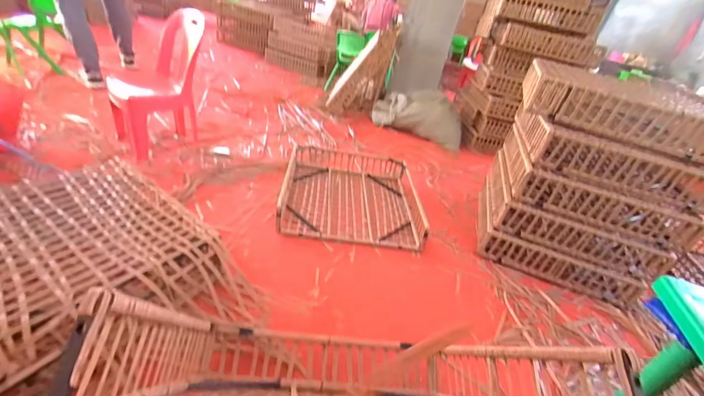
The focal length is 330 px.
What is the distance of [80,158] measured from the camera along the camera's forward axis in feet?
6.642

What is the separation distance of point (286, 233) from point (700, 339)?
1.304m

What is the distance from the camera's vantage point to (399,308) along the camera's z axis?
123.4 cm

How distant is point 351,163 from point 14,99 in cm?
210.4

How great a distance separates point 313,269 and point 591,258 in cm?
115.6

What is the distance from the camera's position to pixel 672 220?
4.039 feet

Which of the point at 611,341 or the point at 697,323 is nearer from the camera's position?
the point at 697,323

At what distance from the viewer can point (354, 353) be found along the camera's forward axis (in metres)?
0.981

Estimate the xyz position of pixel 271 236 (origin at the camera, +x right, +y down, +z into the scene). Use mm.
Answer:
(-360, 171, 1472)

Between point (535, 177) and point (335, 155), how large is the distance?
1.172 m

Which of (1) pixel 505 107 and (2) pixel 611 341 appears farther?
(1) pixel 505 107

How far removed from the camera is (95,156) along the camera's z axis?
1.978m

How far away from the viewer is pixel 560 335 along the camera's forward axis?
124.3 centimetres

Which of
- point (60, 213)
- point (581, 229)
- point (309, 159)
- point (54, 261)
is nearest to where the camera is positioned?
point (54, 261)

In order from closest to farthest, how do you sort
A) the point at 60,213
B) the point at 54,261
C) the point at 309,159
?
the point at 54,261 < the point at 60,213 < the point at 309,159

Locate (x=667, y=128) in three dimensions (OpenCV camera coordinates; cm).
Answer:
(110.4, -24.3, 116.1)

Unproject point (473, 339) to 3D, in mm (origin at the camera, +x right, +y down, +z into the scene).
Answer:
(416, 488, 1135)

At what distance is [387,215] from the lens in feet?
5.783

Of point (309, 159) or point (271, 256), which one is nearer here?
point (271, 256)

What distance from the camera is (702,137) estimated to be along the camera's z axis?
1.127 m

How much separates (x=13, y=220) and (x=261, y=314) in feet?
3.064

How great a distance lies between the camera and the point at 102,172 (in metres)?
1.480

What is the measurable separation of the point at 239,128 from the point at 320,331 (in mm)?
1923
